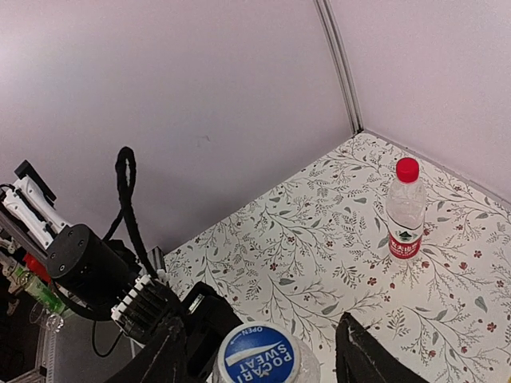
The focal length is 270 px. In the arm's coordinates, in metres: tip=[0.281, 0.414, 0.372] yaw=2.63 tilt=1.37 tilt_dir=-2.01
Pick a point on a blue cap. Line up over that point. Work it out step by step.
Blue cap: pixel (258, 351)
Going straight down, the gripper lands at: (260, 329)
Gap right in the image ≈ -0.002 m
Gap up in the image ≈ -0.009 m
Image right, in the arm's axes = (cos(yaw), sin(yaw)) = (cos(2.63), sin(2.63)) = (-0.872, 0.490)
Image up, in the arm's axes = (-sin(yaw), cos(yaw)) = (-0.490, -0.872)
Move = gap right · image right + gap up · image up = -0.002 · (-0.872, 0.490) + (-0.009) · (-0.490, -0.872) = (0.006, 0.007) m
Goal = tip + move = (0.281, 0.414) + (0.006, 0.007) = (0.287, 0.421) m
Length of the move = √(0.006² + 0.007²) = 0.009 m
Lined up before the move (within 0.02 m)? 0.009 < 0.02, so yes
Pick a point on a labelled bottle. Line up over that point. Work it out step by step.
Labelled bottle: pixel (407, 191)
Going straight down, the gripper lands at: (260, 329)
Gap right in the image ≈ 0.148 m
Gap up in the image ≈ 0.214 m
Image right, in the arm's axes = (cos(yaw), sin(yaw)) = (cos(2.63), sin(2.63)) = (-0.872, 0.490)
Image up, in the arm's axes = (-sin(yaw), cos(yaw)) = (-0.490, -0.872)
Move = gap right · image right + gap up · image up = 0.148 · (-0.872, 0.490) + 0.214 · (-0.490, -0.872) = (-0.234, -0.114) m
Goal = tip + move = (0.281, 0.414) + (-0.234, -0.114) = (0.047, 0.300) m
Length of the move = √((-0.234)² + (-0.114)²) = 0.260 m
Lined up before the move (within 0.02 m)? 0.260 ≥ 0.02, so no
